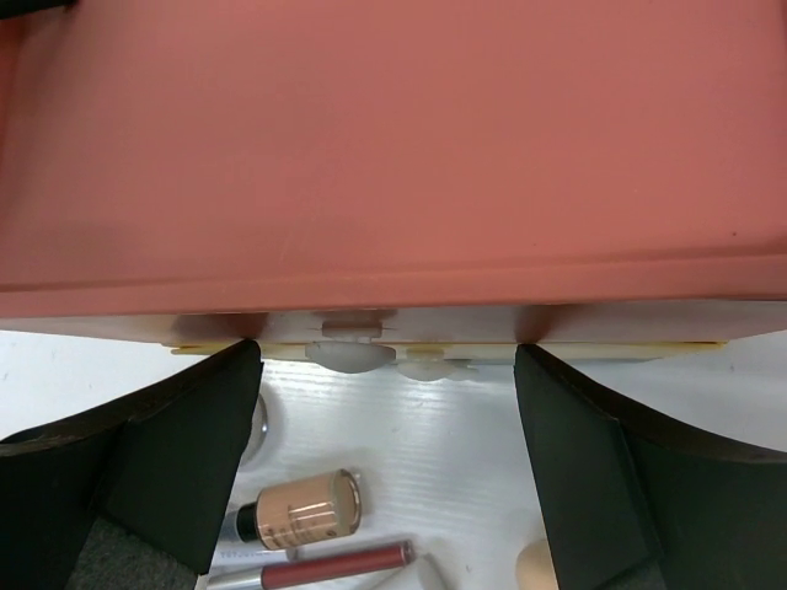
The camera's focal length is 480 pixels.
(1) How far to the side of the end effector does the tan bottle lie, in inches? Round it. Don't use digits.
Solution: left two inches
(2) Determine whether the pale drawer knobs or the red gloss tube is closer to the gripper's fingertip.
Solution: the pale drawer knobs
